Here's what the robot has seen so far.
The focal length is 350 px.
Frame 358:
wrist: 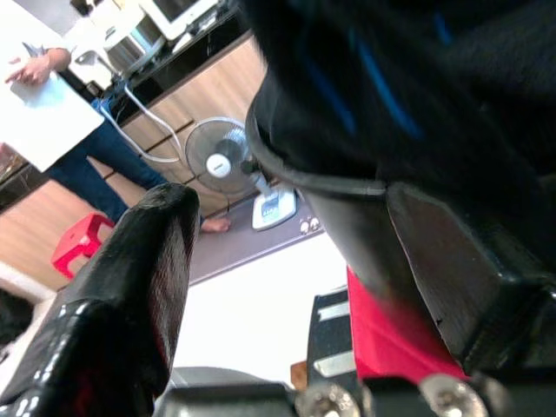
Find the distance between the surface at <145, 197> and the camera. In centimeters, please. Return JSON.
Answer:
{"estimate_cm": 8.4}
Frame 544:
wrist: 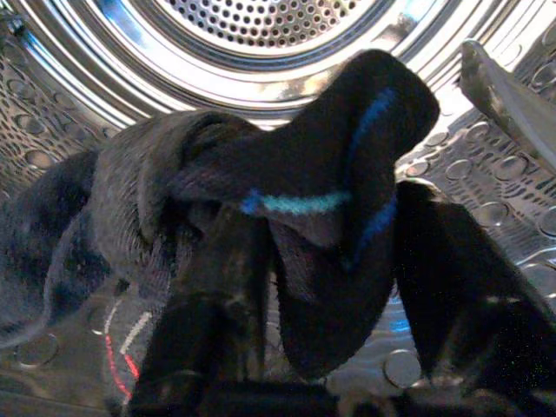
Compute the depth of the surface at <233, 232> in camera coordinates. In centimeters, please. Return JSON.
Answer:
{"estimate_cm": 6.1}
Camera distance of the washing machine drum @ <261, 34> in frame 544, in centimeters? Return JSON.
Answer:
{"estimate_cm": 45.6}
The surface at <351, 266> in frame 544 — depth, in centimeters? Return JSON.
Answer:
{"estimate_cm": 7.3}
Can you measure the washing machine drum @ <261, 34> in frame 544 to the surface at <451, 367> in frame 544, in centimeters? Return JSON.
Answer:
{"estimate_cm": 47.1}
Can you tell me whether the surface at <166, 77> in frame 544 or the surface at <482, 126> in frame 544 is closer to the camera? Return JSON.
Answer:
{"estimate": "surface at <482, 126> in frame 544"}
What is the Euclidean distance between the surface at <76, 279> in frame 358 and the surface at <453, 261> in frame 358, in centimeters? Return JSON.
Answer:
{"estimate_cm": 7.1}
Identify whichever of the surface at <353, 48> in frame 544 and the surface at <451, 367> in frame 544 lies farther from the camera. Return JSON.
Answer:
{"estimate": "surface at <353, 48> in frame 544"}
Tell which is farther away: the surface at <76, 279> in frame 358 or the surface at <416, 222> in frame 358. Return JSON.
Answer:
{"estimate": "surface at <416, 222> in frame 358"}
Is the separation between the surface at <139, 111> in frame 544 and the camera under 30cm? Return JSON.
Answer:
{"estimate": false}
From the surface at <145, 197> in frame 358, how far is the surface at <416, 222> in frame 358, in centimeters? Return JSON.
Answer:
{"estimate_cm": 6.5}
